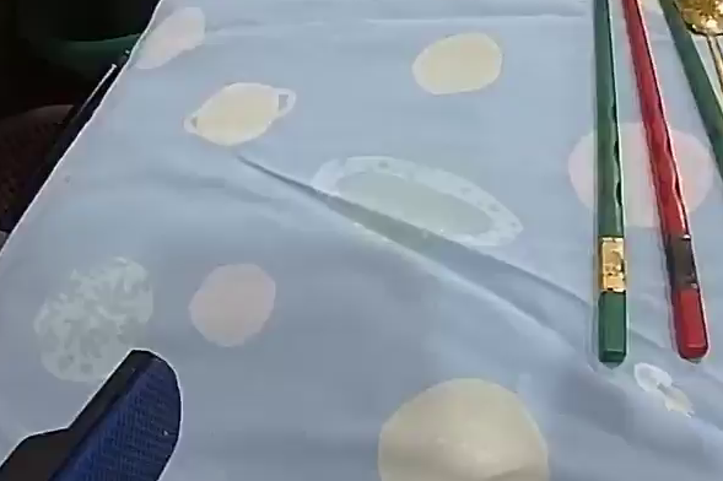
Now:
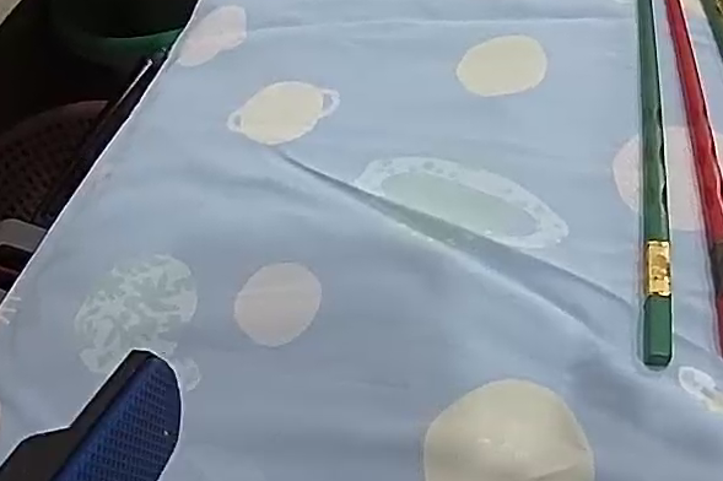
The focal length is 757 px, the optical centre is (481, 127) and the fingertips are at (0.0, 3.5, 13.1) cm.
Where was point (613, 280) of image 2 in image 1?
[568, 277]
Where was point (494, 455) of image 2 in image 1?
[450, 456]
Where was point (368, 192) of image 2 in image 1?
[324, 192]
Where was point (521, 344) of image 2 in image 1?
[477, 343]
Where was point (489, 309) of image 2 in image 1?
[445, 309]
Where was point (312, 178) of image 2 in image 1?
[268, 179]
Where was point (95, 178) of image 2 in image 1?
[56, 182]
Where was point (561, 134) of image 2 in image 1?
[517, 132]
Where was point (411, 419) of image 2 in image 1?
[369, 420]
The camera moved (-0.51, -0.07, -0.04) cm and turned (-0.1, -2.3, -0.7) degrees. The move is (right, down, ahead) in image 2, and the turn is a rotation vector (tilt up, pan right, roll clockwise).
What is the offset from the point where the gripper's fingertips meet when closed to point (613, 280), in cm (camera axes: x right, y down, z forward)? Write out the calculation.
Match in image 1: (568, 277)
Lens distortion: too large to triangulate
Depth ~ 22.5 cm
Right of the camera ~ 4.0 cm
Down from the camera ~ 4.7 cm
Offset = (right, down, depth) - fingertips = (4.0, 4.7, 22.5) - (0.0, 3.5, 13.1) = (4.0, 1.2, 9.4) cm
Between the fingers? no
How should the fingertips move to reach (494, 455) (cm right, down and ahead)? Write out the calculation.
Match in image 1: (450, 456)
Lens distortion: too large to triangulate
Depth ~ 19.1 cm
Right of the camera ~ 0.3 cm
Down from the camera ~ 8.9 cm
Offset = (right, down, depth) - fingertips = (0.3, 8.9, 19.1) - (0.0, 3.5, 13.1) = (0.3, 5.4, 6.0) cm
Between the fingers? no
